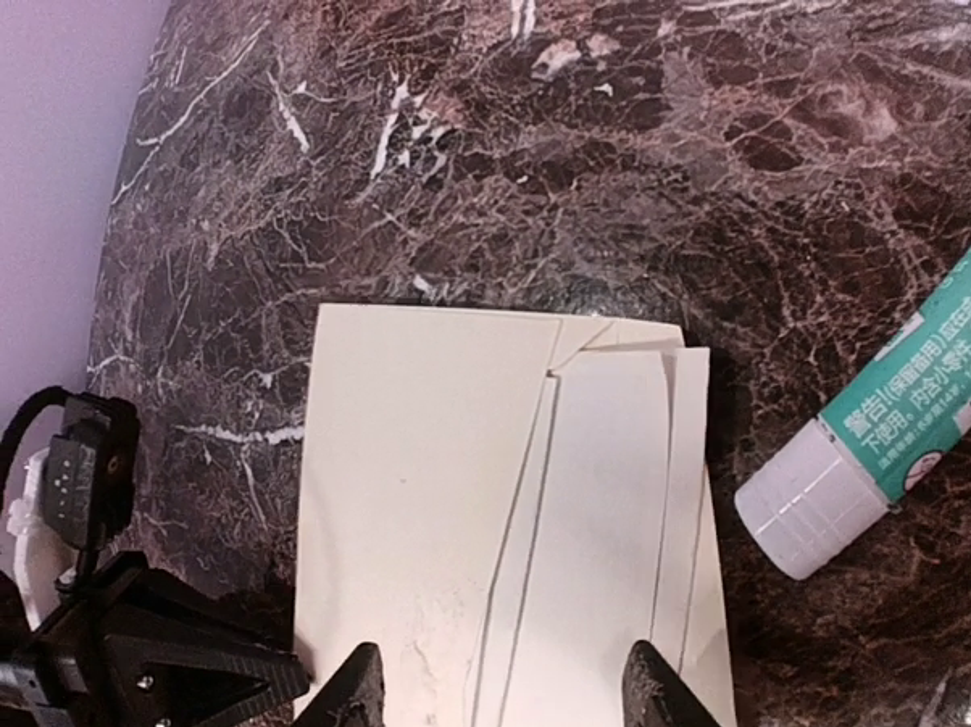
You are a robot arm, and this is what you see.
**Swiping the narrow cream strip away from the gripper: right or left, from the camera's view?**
Right

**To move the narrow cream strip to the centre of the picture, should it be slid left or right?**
Left

